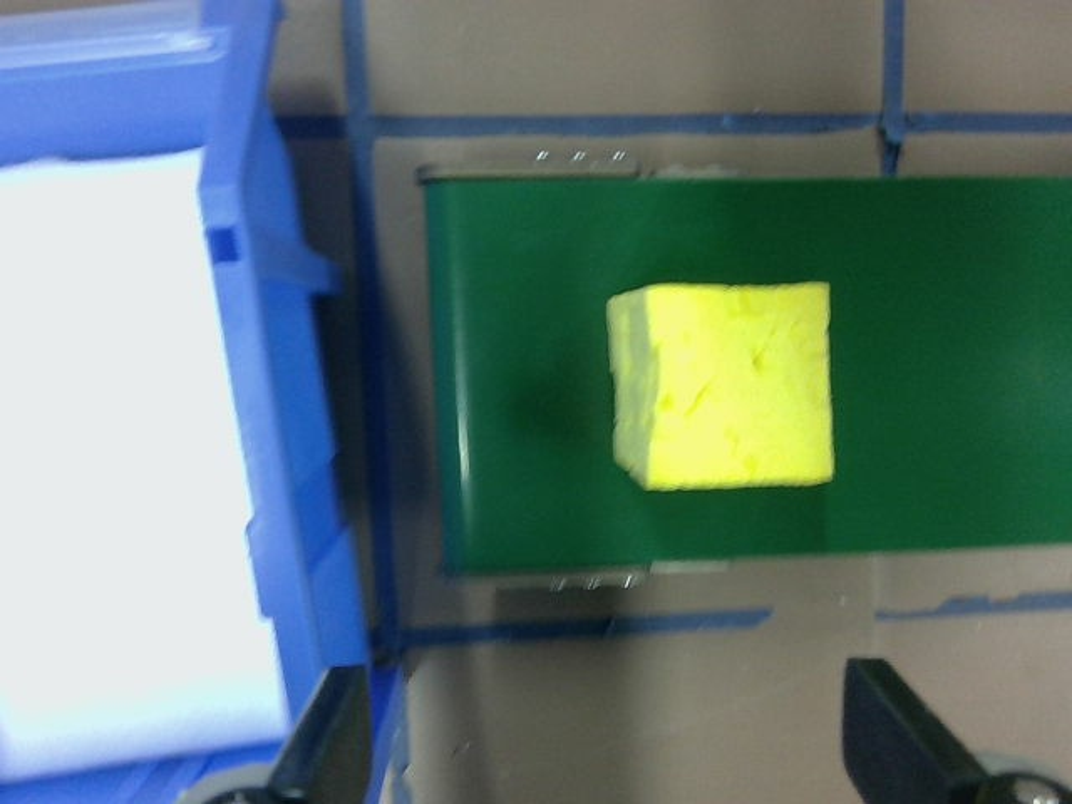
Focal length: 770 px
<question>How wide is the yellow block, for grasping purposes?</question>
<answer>0.074 m.</answer>
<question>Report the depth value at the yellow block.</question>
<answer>0.254 m.</answer>
